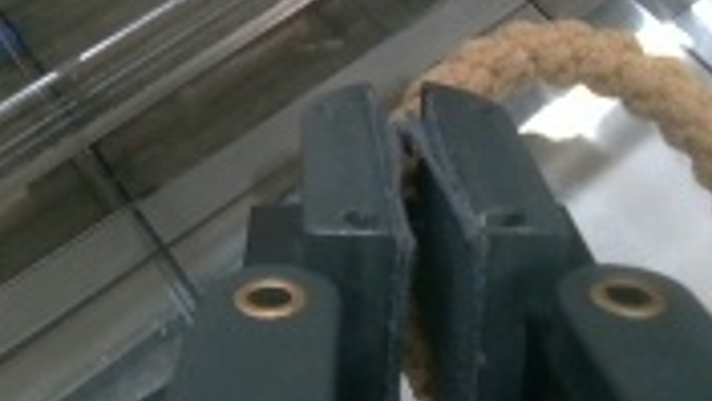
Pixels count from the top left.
The 3D distance between the point at <451, 241> and the point at <604, 285> comes to 0.6 in.
Between the point at <248, 342> and the point at <184, 22>, the one lying at greater depth is the point at <184, 22>.
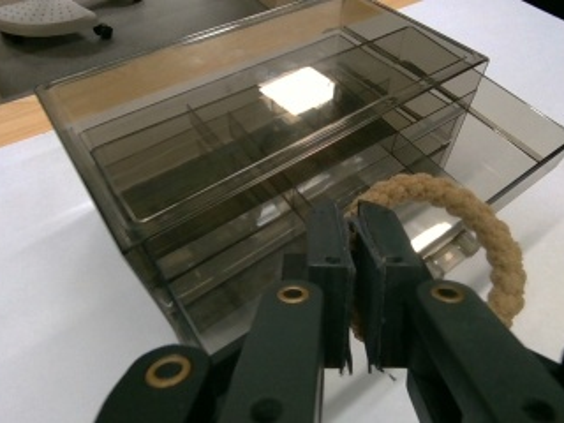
The 3D distance between the point at <333, 32> and the point at <397, 388> comes to 10.5 in.
Between the point at <333, 32> and the point at <43, 36>, the one lying at greater depth is the point at <43, 36>.
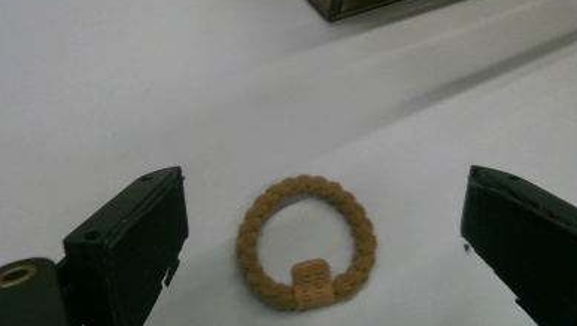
The 3D distance between the point at <184, 311> and the point at <210, 119> comes to 3.6 in.
Between the point at <67, 39> and the point at <184, 311>, the one lying at greater depth is the point at <67, 39>.
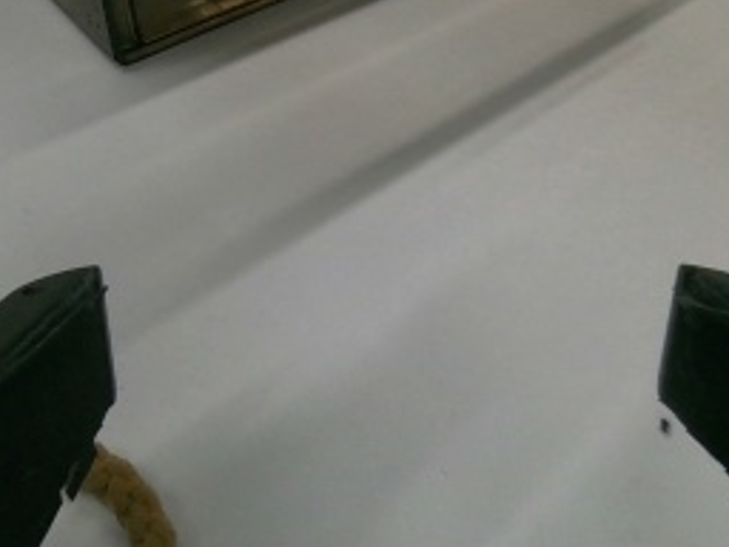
The 3D distance between the point at <297, 232> and the point at <528, 9> comes to 5.6 in.
Between the point at <528, 9> and the point at <297, 232>, the one lying at greater depth is the point at <528, 9>.
